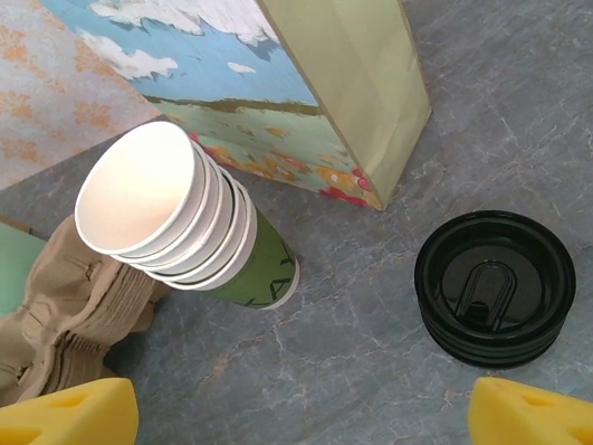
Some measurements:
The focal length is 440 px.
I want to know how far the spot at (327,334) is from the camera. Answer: About 0.353 meters.
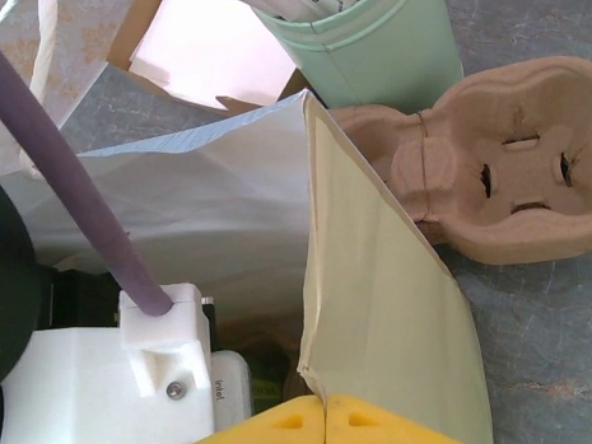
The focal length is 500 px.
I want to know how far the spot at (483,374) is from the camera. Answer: About 0.298 meters.
